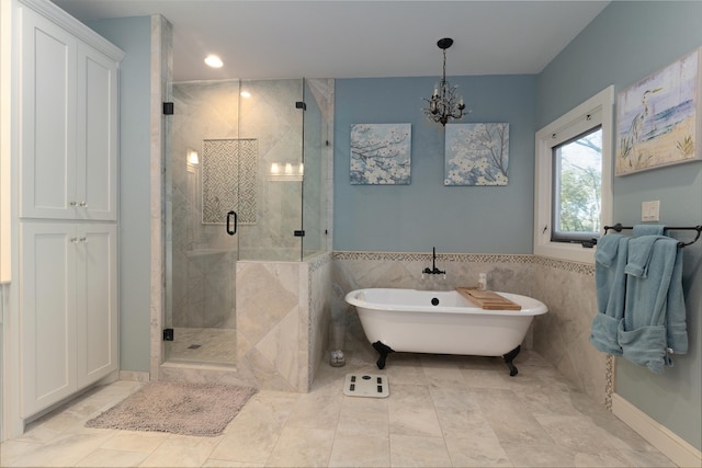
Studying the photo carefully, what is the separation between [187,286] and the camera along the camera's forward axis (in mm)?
2760

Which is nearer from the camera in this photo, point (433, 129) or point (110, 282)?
point (110, 282)

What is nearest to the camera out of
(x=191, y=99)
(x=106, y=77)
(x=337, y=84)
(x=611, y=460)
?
(x=611, y=460)

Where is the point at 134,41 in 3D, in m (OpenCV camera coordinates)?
(-1.55, -1.38, 2.27)

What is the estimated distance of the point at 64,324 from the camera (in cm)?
188

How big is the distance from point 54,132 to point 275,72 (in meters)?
1.83

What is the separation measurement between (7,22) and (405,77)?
8.94ft

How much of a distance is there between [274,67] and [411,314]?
2.49 m

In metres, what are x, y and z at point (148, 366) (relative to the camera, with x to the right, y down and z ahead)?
(-1.46, 0.96, 2.29)

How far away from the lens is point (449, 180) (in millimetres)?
3037

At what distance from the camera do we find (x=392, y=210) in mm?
3121

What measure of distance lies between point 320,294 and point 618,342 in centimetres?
190

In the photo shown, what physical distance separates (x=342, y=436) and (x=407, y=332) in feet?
3.12

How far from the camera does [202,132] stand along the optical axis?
2.69 meters

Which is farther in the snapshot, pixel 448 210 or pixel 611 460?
pixel 448 210

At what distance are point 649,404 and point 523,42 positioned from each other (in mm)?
2546

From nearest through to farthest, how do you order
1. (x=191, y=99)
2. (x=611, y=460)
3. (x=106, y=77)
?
(x=611, y=460) → (x=106, y=77) → (x=191, y=99)

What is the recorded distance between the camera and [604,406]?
204 centimetres

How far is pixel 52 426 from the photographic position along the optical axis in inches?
69.3

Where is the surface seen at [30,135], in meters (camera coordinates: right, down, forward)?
(-1.71, -0.53, 1.70)

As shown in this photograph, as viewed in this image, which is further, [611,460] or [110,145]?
[110,145]

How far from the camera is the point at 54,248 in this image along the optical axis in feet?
5.99

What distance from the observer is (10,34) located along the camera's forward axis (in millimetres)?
1614
